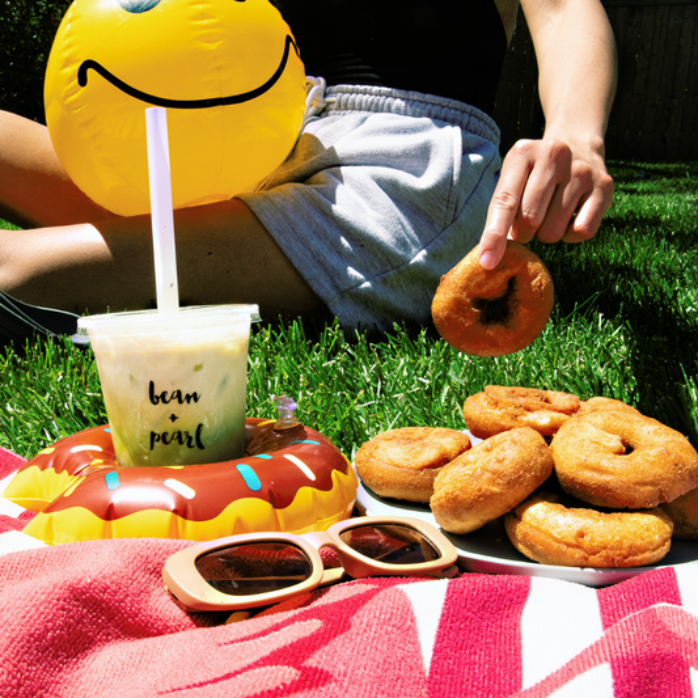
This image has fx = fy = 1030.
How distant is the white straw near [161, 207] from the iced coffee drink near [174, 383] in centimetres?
Roughly 9.4cm
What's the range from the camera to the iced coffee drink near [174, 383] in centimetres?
Roughly 55.6cm
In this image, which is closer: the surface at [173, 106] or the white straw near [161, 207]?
The white straw near [161, 207]
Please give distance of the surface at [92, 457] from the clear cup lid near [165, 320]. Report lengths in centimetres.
Roughly 9.6cm
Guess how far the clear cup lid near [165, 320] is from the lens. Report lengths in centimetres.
Roughly 54.2cm
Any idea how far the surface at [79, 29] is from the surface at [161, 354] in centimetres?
Roughly 35.8cm
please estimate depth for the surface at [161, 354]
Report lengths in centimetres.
Roughly 55.0cm
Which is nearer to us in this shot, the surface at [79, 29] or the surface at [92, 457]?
The surface at [92, 457]
